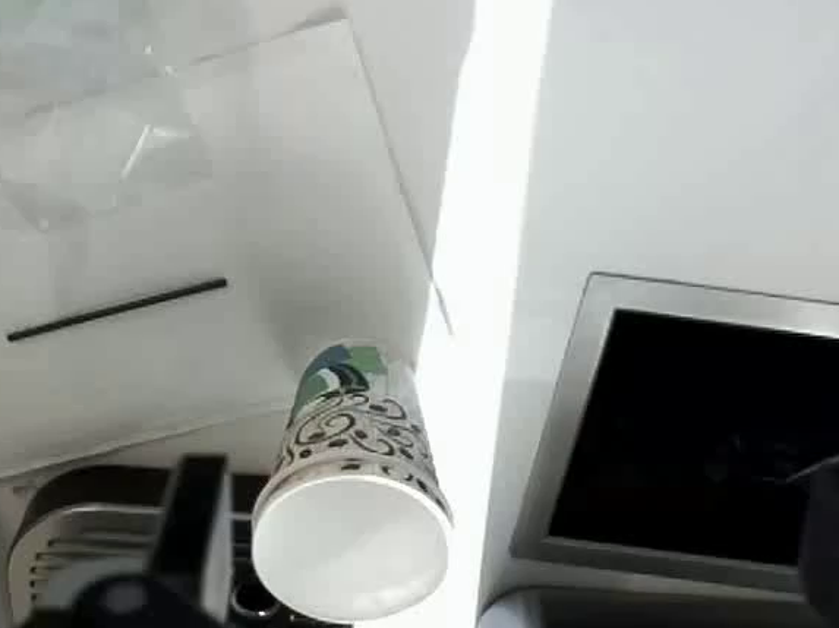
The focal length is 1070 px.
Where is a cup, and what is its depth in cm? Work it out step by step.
Position in the image: (349, 545)
Opposite edges: (267, 483), (438, 483)
Apparent size = 438 - 267 = 171 px
True size ≈ 7.1 cm
Distance from the camera = focal length * true size / apparent size = 1070 * 7.1 / 171 = 44.4 cm
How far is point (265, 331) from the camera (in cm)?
54.6
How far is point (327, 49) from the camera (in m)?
0.467
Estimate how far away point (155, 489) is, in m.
0.586
